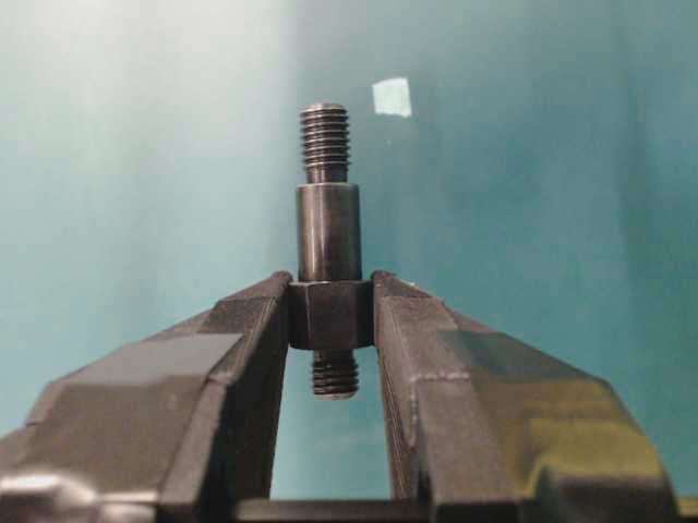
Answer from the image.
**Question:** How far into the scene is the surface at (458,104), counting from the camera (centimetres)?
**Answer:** It's 22.9 cm away.

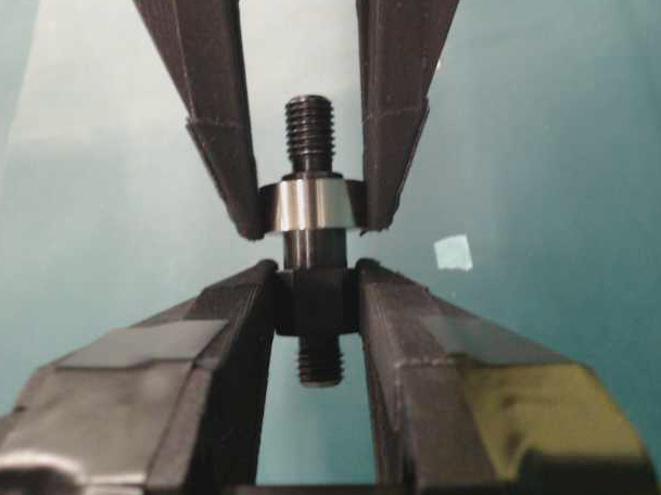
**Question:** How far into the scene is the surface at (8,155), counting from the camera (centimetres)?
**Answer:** It's 27.0 cm away.

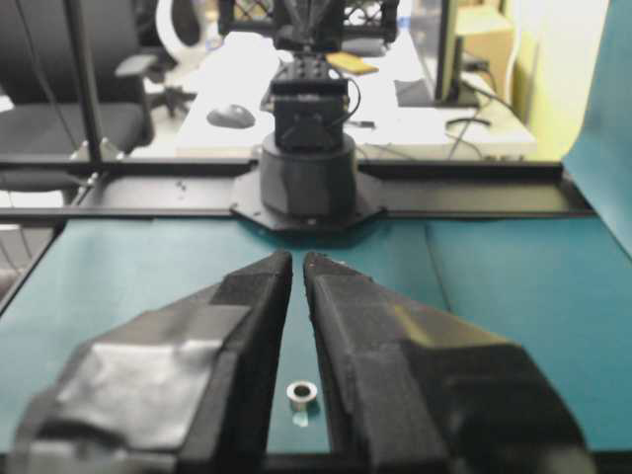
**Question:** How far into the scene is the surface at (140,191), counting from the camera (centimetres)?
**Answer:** It's 80.1 cm away.

